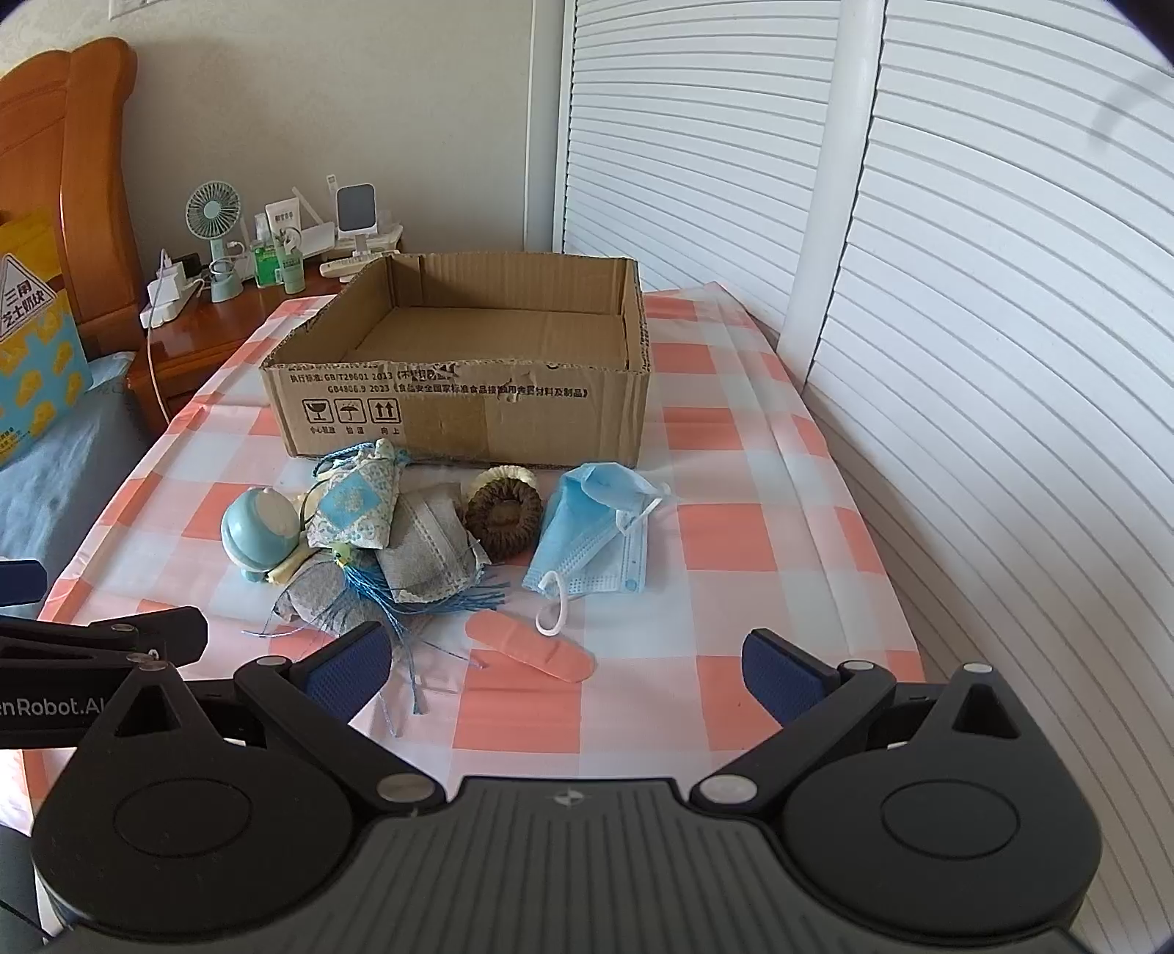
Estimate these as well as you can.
Prompt: The blue face mask vs the blue round plush: which one is larger in actual size?
a. the blue round plush b. the blue face mask
Response: b. the blue face mask

Prompt: To place the pink plaster at the blue round plush, which direction across the image would it travel, left or right?
a. right b. left
Response: b. left

Prompt: Tell me whether the blue face mask is left or right of the blue round plush in the image.
a. left b. right
Response: b. right

Prompt: With respect to the brown scrunchie at (507, 514), what is the relative position of the blue face mask at (595, 540) along the camera's left/right, up/down and forward/back axes?
a. right by 1.9in, down by 0.5in, back by 0.4in b. left by 1.9in, down by 0.5in, back by 0.4in
Response: a. right by 1.9in, down by 0.5in, back by 0.4in

